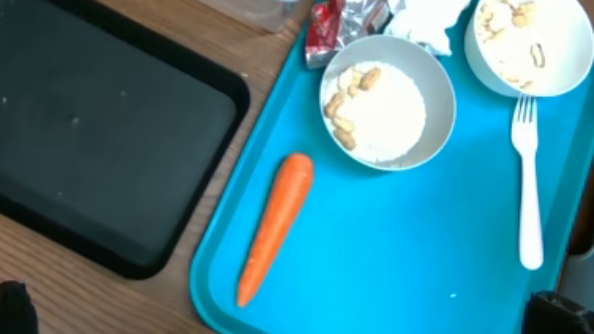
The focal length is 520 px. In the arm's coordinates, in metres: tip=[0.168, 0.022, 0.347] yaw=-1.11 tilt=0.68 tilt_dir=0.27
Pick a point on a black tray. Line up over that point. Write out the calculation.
Black tray: pixel (41, 97)
Going straight down, the gripper lands at: (213, 256)
Error right in the picture ≈ -0.154 m
Error up in the picture ≈ 0.133 m
Picture right, in the arm's axes = (cos(yaw), sin(yaw)) = (cos(-1.11), sin(-1.11)) = (0.445, -0.896)
Picture up, in the arm's axes = (-sin(yaw), cos(yaw)) = (0.896, 0.445)
Move = error right * picture right + error up * picture up = -0.154 * (0.445, -0.896) + 0.133 * (0.896, 0.445) = (0.051, 0.197) m
Goal = tip + move = (0.168, 0.022) + (0.051, 0.197) = (0.219, 0.219) m
Distance to move = sqrt(0.051^2 + 0.197^2) = 0.203 m
Lined up already (within 0.02 m)? 0.203 >= 0.02, so no
